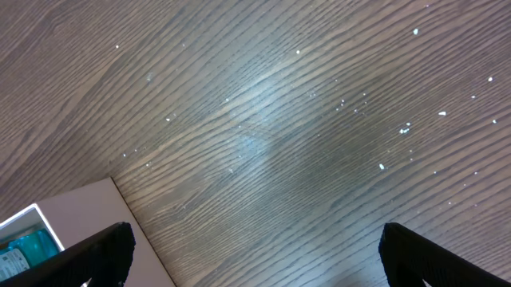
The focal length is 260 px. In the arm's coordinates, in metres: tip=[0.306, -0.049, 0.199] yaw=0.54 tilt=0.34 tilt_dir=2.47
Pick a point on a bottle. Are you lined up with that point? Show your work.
Bottle: pixel (33, 248)
Where the gripper would land: (276, 153)
Error right in the image ≈ -0.314 m
Error up in the image ≈ -0.131 m
Image right, in the arm's axes = (cos(yaw), sin(yaw)) = (cos(0.54), sin(0.54)) = (0.858, 0.514)
Image up, in the arm's axes = (-sin(yaw), cos(yaw)) = (-0.514, 0.858)
Move = error right × image right + error up × image up = -0.314 × (0.858, 0.514) + (-0.131) × (-0.514, 0.858) = (-0.202, -0.274) m
Goal = tip + move = (0.306, -0.049) + (-0.202, -0.274) = (0.104, -0.323) m
Distance to move = √((-0.202)² + (-0.274)²) = 0.340 m
Lined up (within 0.02 m)? 0.340 ≥ 0.02, so no
